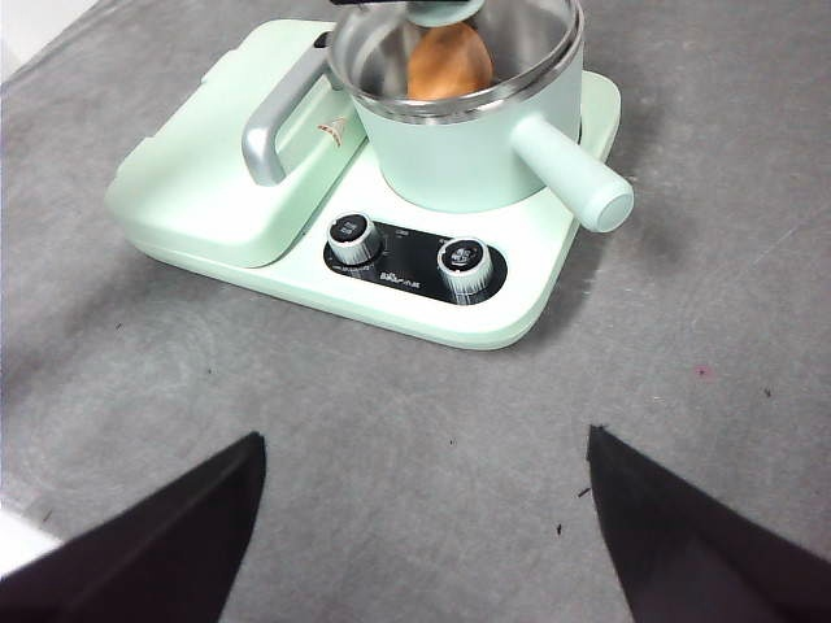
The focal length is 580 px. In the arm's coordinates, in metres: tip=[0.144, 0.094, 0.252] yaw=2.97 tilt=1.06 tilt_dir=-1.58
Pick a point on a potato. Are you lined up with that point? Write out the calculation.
Potato: at (448, 59)
Going straight down, the gripper lands: below the picture
Error right in the picture ≈ -0.009 m
Error up in the picture ≈ 0.303 m
Picture right, in the arm's axes = (cos(yaw), sin(yaw)) = (cos(2.97), sin(2.97)) = (-0.985, 0.171)
Picture up, in the arm's axes = (-sin(yaw), cos(yaw)) = (-0.171, -0.985)
Move = error right × picture right + error up × picture up = -0.009 × (-0.985, 0.171) + 0.303 × (-0.171, -0.985) = (-0.043, -0.300) m
Goal = tip + move = (0.144, 0.094) + (-0.043, -0.300) = (0.101, -0.206) m
Distance to move = √((-0.043)² + (-0.300)²) = 0.303 m
Lined up (within 0.02 m)? 0.303 ≥ 0.02, so no
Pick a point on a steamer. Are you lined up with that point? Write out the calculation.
Steamer: at (468, 148)
Going straight down, the gripper lands: below the picture
Error right in the picture ≈ -0.005 m
Error up in the picture ≈ 0.246 m
Picture right, in the arm's axes = (cos(yaw), sin(yaw)) = (cos(2.97), sin(2.97)) = (-0.985, 0.171)
Picture up, in the arm's axes = (-sin(yaw), cos(yaw)) = (-0.171, -0.985)
Move = error right × picture right + error up × picture up = -0.005 × (-0.985, 0.171) + 0.246 × (-0.171, -0.985) = (-0.037, -0.243) m
Goal = tip + move = (0.144, 0.094) + (-0.037, -0.243) = (0.107, -0.149) m
Distance to move = √((-0.037)² + (-0.243)²) = 0.246 m
Lined up (within 0.02 m)? 0.246 ≥ 0.02, so no
